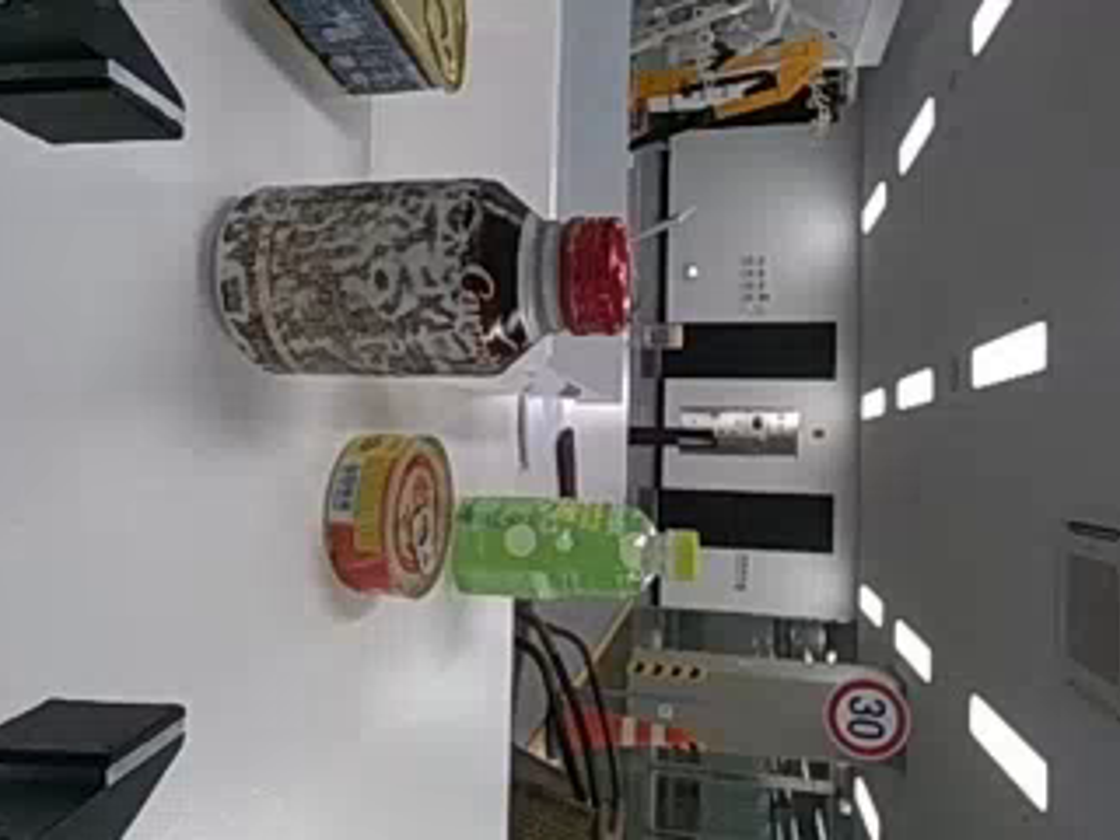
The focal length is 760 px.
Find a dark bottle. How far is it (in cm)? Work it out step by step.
Position in the image: (411, 278)
Opposite edges: (423, 183), (423, 372)
Size in pixels = 372 - 183 = 189 px
Actual size ≈ 9.9 cm
Depth = focal length × actual size / size in pixels = 760 × 9.9 / 189 = 39.8 cm
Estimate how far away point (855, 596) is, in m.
10.730
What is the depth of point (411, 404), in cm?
69.9
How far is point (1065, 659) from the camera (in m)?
3.953
